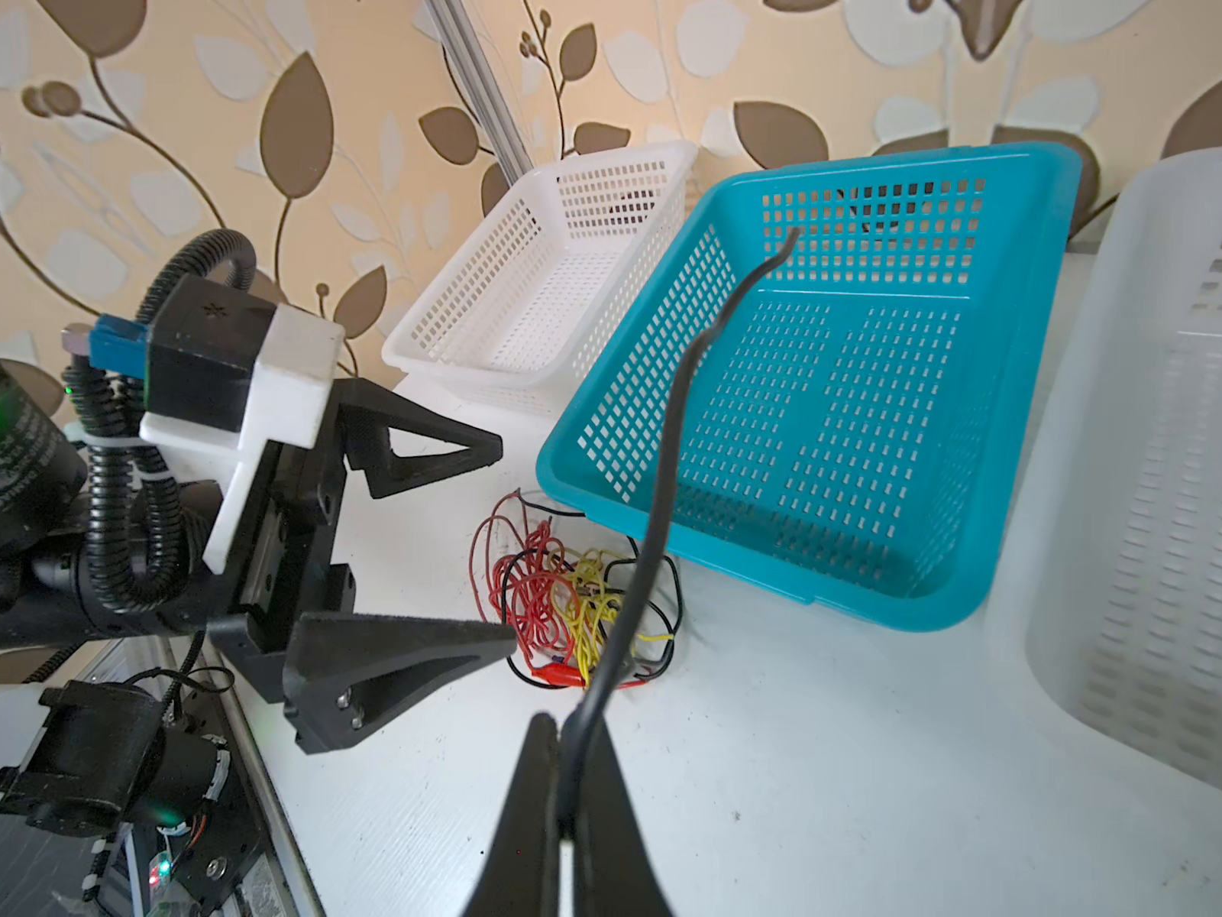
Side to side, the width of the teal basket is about 259 mm.
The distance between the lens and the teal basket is 420 mm.
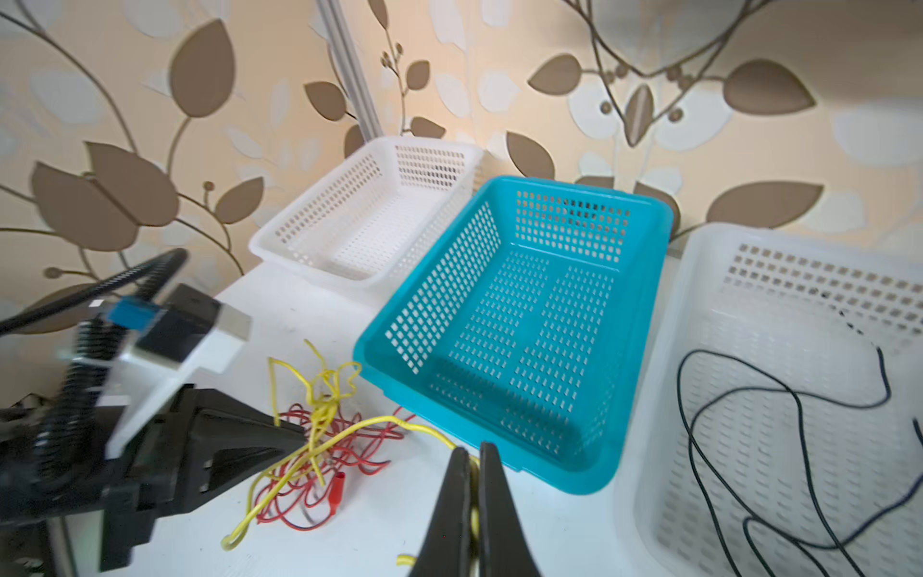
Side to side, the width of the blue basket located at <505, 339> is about 261 mm.
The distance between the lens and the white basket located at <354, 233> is 636 mm.
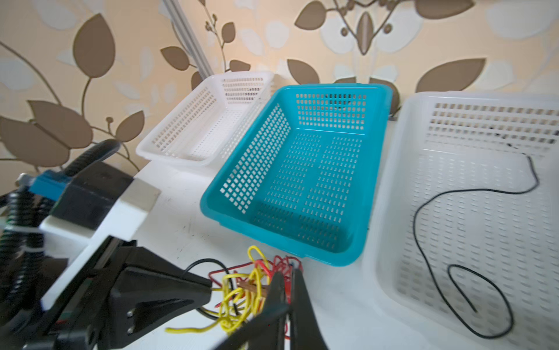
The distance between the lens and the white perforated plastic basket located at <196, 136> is 620 mm.
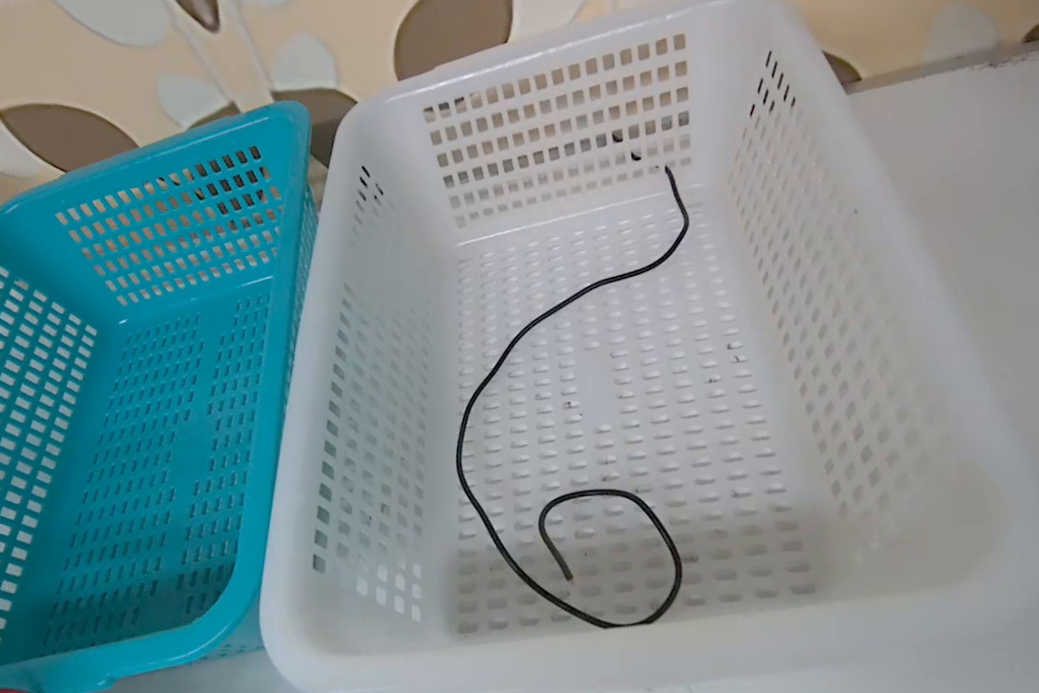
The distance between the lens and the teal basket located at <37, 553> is 415 mm.
